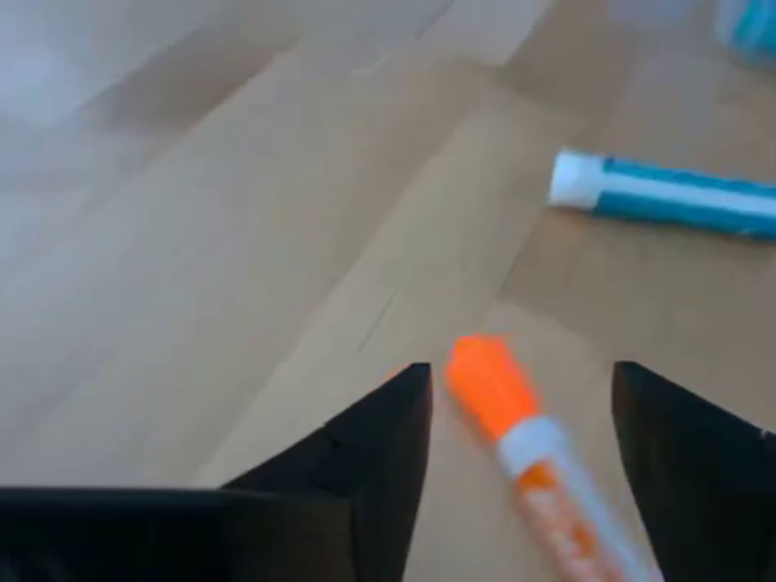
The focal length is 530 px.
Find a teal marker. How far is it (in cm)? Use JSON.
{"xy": [729, 201], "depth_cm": 19.6}
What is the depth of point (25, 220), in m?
0.202
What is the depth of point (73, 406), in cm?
16.1
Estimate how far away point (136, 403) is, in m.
0.163
